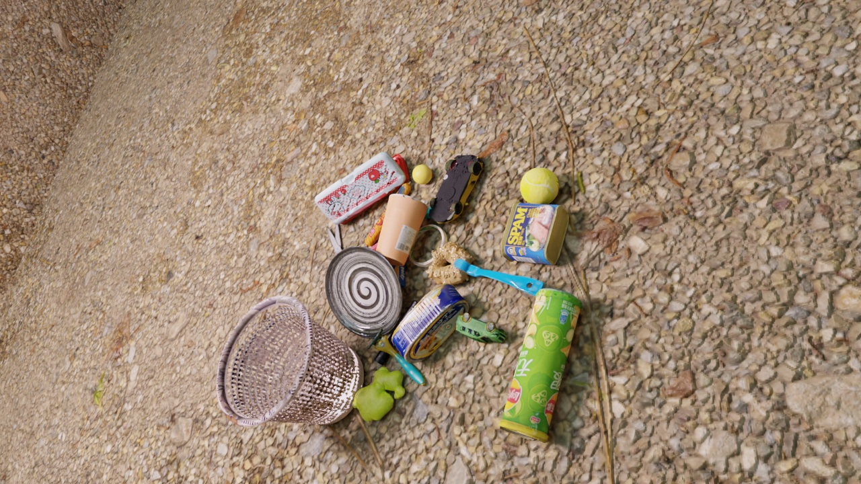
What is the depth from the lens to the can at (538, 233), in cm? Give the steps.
Opposite edges: (503, 232), (565, 232)
Actual span across the view ≈ 10.3 cm
Span in the image = 565 − 503 = 62 px
Focal length ≈ 620 px
Depth = focal length × actual span / span in the image = 620 × 10.3 / 62 = 103.0 cm
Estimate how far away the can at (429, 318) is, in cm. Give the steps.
Opposite edges: (458, 292), (399, 352)
Actual span across the view ≈ 14.5 cm
Span in the image = √((458 − 399)² + (352 − 292)²) = 84 px
Depth = focal length × actual span / span in the image = 620 × 14.5 / 84 = 107.0 cm
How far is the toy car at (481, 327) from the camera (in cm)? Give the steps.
Opposite edges: (456, 320), (506, 339)
Actual span across the view ≈ 8.8 cm
Span in the image = √((506 − 456)² + (339 − 320)²) = 53 px
Depth = focal length × actual span / span in the image = 620 × 8.8 / 53 = 102.9 cm
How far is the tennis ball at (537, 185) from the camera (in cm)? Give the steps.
Opposite edges: (519, 185), (559, 185)
Actual span across the view ≈ 6.8 cm
Span in the image = 559 − 519 = 40 px
Depth = focal length × actual span / span in the image = 620 × 6.8 / 40 = 105.4 cm
